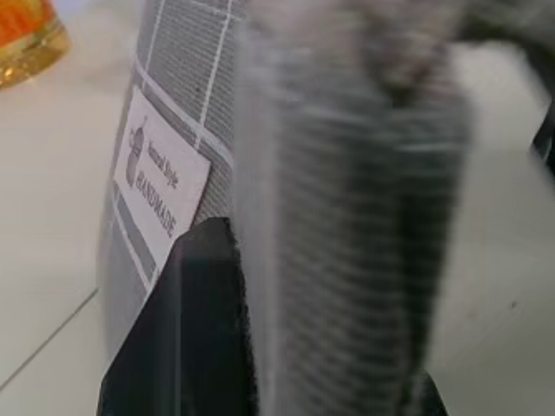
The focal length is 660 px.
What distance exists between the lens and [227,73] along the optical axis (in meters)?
0.109

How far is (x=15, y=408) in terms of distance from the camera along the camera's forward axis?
206 millimetres

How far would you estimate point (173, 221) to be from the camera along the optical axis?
0.122m

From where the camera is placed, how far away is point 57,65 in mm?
531

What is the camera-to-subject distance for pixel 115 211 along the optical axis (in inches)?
6.21

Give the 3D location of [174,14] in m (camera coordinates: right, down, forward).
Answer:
(-0.022, -0.042, 0.139)

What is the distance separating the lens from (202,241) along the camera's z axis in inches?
3.02

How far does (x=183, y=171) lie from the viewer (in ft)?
0.395

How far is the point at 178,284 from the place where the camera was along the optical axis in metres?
0.069

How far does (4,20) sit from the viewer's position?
0.498m
